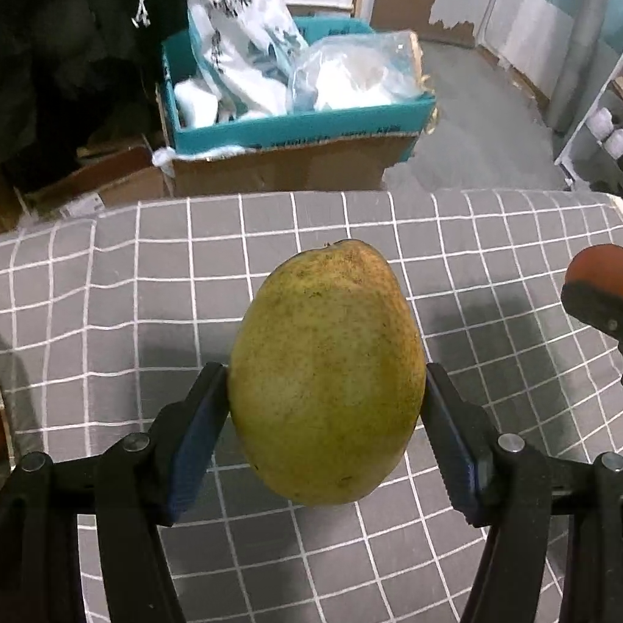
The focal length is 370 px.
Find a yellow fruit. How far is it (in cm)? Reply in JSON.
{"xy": [328, 356], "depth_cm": 8.7}
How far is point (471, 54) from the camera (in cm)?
146.7
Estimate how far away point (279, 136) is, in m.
0.418
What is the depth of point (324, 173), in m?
0.503
